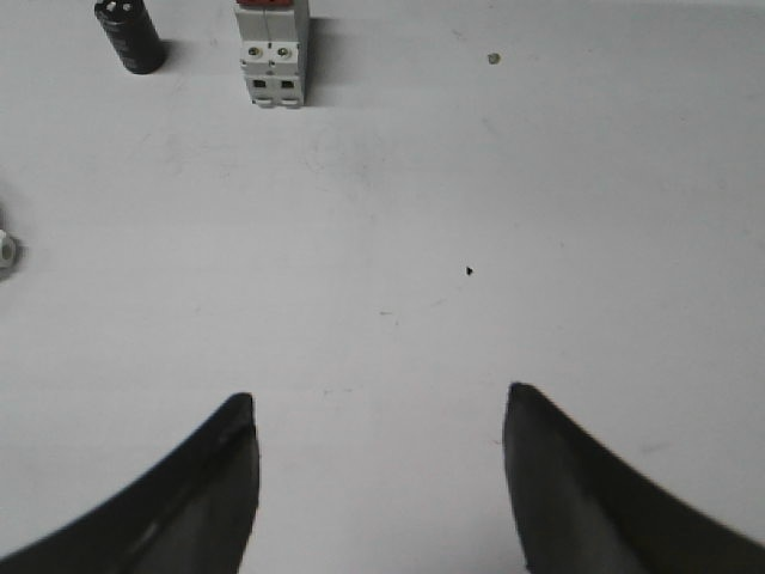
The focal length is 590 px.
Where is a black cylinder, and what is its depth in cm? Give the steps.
Location: (126, 20)
Edge pixels: (111, 42), (152, 24)
Apparent span = √((152 − 111)² + (42 − 24)²) = 45 px
Real span ≈ 2.8 cm
Distance from the camera = focal length × real span / apparent span = 590 × 2.8 / 45 = 36.7 cm
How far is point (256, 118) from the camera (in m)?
0.39
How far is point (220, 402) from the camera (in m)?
0.32
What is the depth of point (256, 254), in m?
0.35
